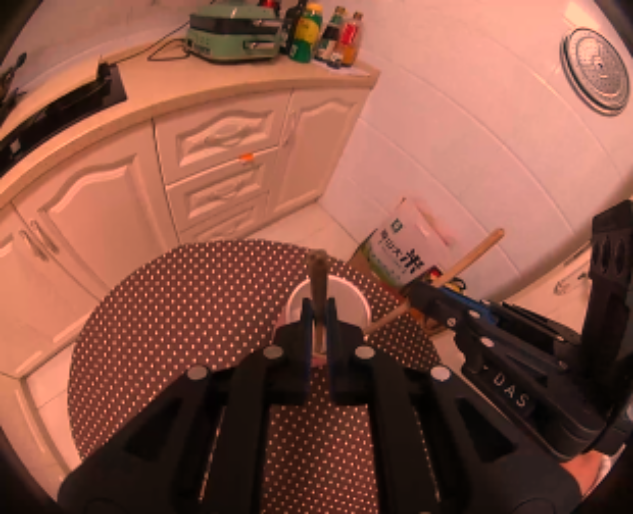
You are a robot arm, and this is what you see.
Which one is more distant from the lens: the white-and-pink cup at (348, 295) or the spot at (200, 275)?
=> The spot at (200, 275).
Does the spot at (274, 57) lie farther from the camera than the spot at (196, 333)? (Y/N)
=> Y.
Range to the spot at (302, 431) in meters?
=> Approximately 0.223 meters.
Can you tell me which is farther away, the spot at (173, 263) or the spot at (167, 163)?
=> The spot at (167, 163).
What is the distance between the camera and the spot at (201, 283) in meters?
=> Approximately 0.291 meters.
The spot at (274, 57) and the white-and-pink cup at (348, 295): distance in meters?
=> Approximately 0.809 meters.
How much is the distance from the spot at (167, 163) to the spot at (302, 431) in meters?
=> Approximately 0.613 meters.
